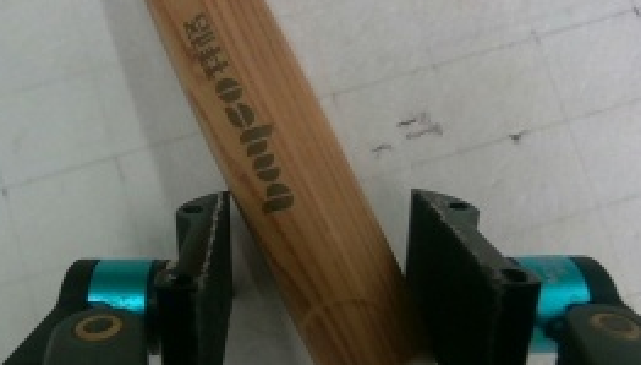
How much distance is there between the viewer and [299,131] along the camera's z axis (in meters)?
0.081

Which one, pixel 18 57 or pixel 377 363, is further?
pixel 18 57

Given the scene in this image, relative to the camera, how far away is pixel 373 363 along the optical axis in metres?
0.075

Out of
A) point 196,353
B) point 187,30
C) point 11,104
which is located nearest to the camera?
point 196,353

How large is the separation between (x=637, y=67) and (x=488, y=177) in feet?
0.139

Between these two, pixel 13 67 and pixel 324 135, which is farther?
pixel 13 67

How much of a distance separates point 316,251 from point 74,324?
0.034 m

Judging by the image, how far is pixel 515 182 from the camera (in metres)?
0.118

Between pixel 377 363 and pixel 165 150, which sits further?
pixel 165 150

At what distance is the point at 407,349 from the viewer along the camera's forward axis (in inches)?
3.01

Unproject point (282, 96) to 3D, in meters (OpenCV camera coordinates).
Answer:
(-0.006, -0.013, 0.082)

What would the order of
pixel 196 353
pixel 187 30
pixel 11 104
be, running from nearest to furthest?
1. pixel 196 353
2. pixel 187 30
3. pixel 11 104

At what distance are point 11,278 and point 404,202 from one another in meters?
0.083

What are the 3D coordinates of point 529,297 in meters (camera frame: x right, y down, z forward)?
(0.025, 0.014, 0.067)

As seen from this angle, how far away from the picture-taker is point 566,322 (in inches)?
2.64

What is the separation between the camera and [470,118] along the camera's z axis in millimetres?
119

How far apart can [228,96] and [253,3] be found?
0.017 metres

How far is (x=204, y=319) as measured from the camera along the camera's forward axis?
6.6 centimetres

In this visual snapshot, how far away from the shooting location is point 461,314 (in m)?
0.075

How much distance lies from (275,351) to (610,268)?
0.238 ft

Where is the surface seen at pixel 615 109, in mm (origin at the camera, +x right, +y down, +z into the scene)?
(64, -16, 123)

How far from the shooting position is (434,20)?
12.2 centimetres
